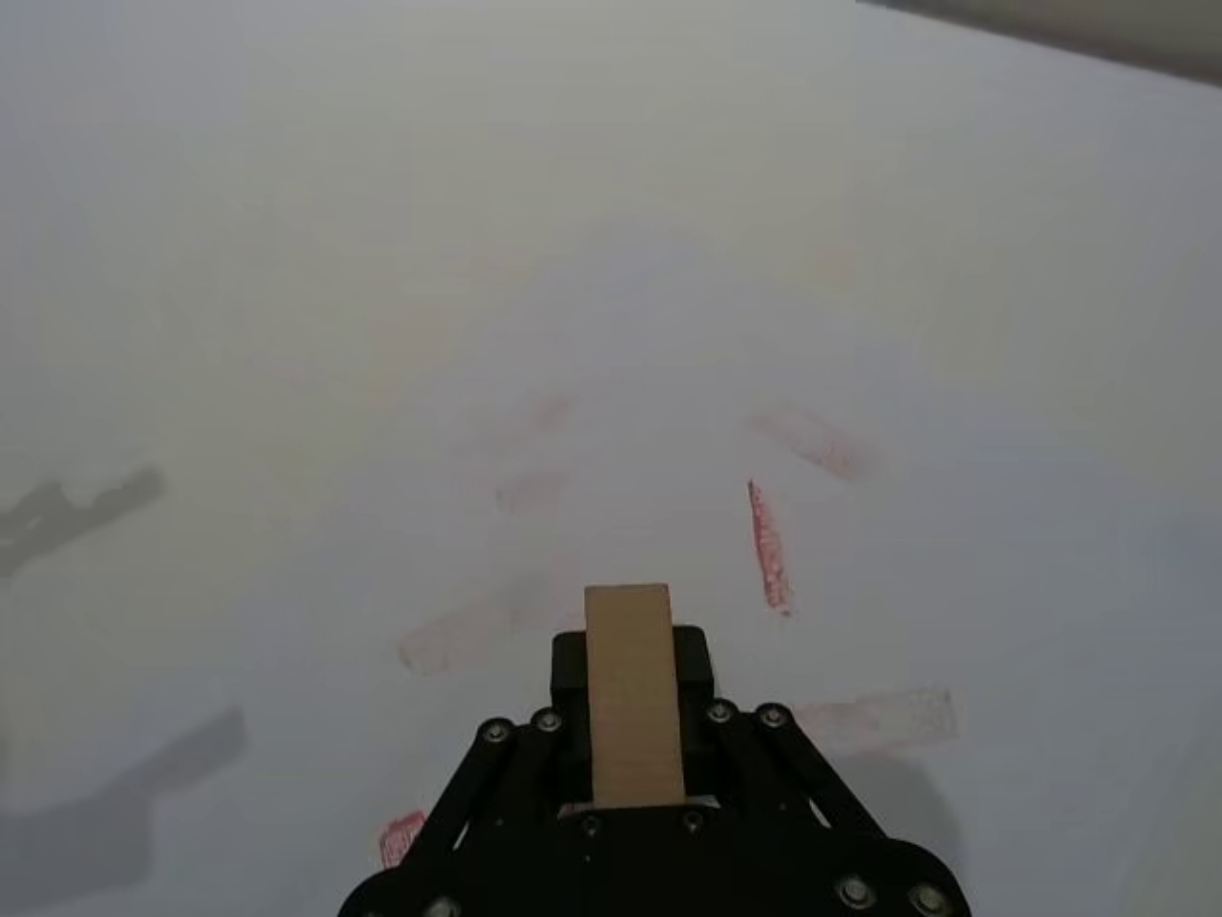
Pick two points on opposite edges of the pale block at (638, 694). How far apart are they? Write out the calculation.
Actual span ~ 1.7 cm
Endpoints: (589, 697), (677, 693)
Span in the image = sqrt((677 - 589)**2 + (697 - 693)**2) = 88 px
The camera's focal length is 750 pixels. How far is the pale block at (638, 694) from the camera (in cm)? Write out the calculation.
Depth = focal length * actual span / span in the image = 750 * 1.7 / 88 = 14.5 cm
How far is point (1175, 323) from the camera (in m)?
0.215
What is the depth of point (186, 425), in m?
0.246
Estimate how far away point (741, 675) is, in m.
0.187
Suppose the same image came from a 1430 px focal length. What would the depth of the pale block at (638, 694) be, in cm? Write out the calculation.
Depth = focal length * actual span / span in the image = 1430 * 1.7 / 88 = 27.6 cm
